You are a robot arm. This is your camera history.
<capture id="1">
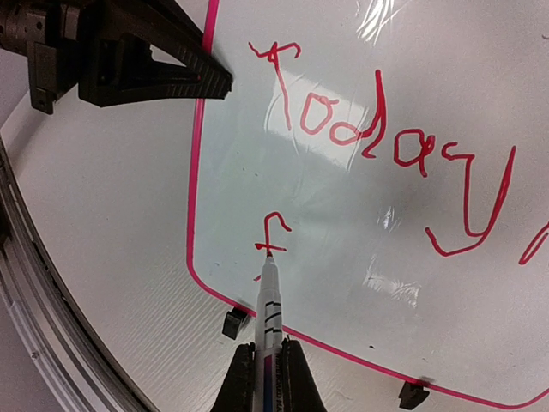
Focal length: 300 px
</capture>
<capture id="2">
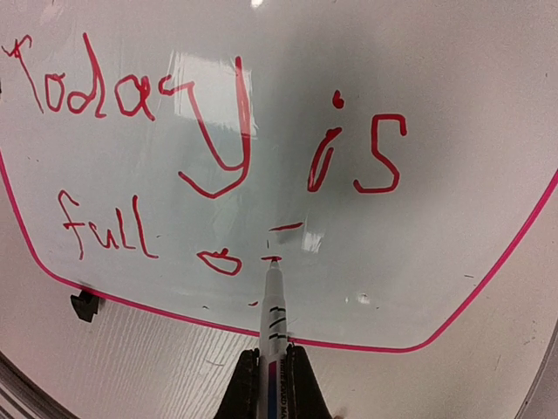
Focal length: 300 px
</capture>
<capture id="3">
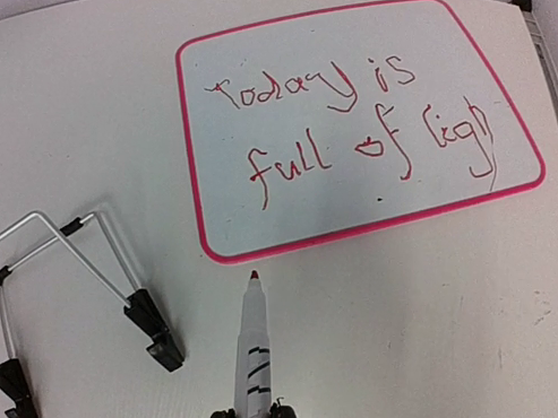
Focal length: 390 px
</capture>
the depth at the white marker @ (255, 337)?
around 119 mm
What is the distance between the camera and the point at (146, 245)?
around 345 mm
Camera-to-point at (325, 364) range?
around 294 mm
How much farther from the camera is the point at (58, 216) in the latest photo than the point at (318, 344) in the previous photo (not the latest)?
140 mm
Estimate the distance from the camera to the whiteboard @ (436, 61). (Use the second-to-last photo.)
around 103 mm
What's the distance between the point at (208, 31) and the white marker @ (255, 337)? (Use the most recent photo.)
around 422 mm
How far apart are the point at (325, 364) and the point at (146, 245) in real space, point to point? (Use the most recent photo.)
around 191 mm
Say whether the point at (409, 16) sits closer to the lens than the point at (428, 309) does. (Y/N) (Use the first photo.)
Y
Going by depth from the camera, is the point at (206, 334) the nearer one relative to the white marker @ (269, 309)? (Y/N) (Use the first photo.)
N
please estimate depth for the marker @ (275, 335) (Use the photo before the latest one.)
around 99 mm
